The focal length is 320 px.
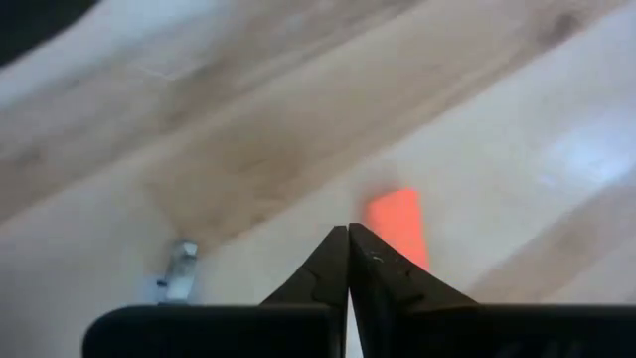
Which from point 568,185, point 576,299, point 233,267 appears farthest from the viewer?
point 576,299

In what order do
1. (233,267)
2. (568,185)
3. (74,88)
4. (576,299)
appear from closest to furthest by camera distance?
(74,88) < (233,267) < (568,185) < (576,299)

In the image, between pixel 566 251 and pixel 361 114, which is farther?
pixel 566 251

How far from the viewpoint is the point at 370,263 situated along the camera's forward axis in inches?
3.01

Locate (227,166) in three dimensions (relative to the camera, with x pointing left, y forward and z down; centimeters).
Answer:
(3.2, 11.3, -0.5)

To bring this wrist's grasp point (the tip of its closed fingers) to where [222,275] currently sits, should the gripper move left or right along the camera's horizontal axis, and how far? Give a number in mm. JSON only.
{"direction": "left", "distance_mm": 47}

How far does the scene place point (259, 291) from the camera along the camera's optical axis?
128 millimetres

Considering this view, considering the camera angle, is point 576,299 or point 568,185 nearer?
point 568,185

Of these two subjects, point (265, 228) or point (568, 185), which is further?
point (568, 185)

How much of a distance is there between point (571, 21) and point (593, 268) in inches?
5.86

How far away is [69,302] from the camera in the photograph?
0.107m

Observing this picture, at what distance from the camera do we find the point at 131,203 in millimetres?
105

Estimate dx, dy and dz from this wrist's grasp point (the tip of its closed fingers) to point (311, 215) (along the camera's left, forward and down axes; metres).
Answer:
(0.013, 0.018, -0.006)

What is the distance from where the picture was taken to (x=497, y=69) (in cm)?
13.9

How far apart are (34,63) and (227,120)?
5.4cm

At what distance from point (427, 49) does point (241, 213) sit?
0.096 m

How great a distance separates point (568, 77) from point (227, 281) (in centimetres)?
18.3

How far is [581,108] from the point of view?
162mm

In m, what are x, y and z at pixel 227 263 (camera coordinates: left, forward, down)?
(0.035, 0.121, 0.031)

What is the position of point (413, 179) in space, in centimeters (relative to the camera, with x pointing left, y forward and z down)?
(-4.1, 14.0, -0.1)

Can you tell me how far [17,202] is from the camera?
3.76 inches

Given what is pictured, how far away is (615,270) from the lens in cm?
20.8

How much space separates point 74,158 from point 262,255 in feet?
0.228

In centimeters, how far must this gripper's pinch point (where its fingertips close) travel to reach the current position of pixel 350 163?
3.2

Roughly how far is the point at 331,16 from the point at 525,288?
0.179 meters

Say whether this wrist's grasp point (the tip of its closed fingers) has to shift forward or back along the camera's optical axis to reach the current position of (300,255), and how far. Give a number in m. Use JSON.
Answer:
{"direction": "forward", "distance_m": 0.021}

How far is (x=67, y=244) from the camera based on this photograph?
4.02 inches
